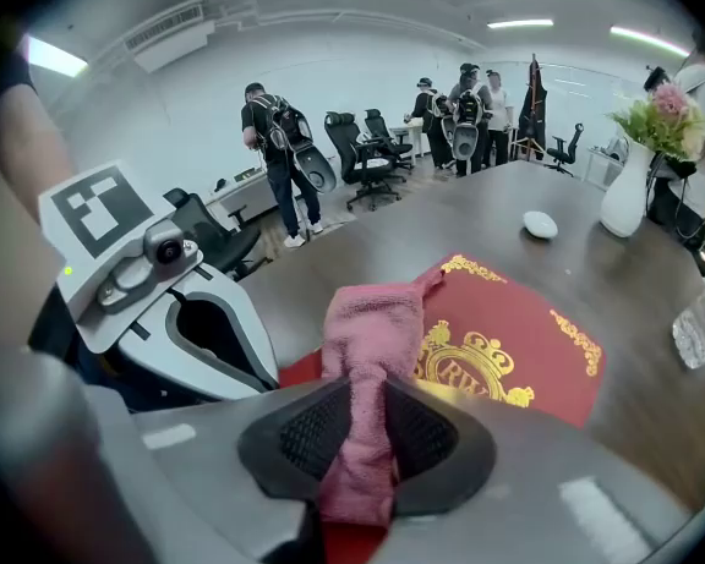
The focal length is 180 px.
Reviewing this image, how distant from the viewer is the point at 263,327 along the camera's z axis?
13.2 centimetres

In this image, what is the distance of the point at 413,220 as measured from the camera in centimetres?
32.6

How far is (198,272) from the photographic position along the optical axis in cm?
12.3

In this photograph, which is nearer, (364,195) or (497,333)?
(497,333)

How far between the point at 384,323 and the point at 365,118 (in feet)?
11.64

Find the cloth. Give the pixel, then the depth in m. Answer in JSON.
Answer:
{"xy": [372, 328], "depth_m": 0.120}

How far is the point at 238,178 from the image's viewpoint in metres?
2.10

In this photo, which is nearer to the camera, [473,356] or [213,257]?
[473,356]

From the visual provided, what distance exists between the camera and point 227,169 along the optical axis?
7.174 feet

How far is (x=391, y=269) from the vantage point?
0.821ft

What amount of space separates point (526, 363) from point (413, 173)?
3.43m

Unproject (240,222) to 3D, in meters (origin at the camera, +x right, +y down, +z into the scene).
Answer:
(-0.973, -0.518, 1.449)

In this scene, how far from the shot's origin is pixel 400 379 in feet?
0.32

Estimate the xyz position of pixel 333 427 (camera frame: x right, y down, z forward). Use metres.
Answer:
(-0.011, 0.077, 0.082)

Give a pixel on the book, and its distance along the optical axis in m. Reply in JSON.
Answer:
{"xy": [517, 339], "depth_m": 0.099}

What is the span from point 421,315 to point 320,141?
3.35 meters

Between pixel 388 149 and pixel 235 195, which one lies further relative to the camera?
pixel 235 195

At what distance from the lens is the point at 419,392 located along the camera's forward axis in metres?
0.08

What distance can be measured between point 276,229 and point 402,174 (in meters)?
2.20
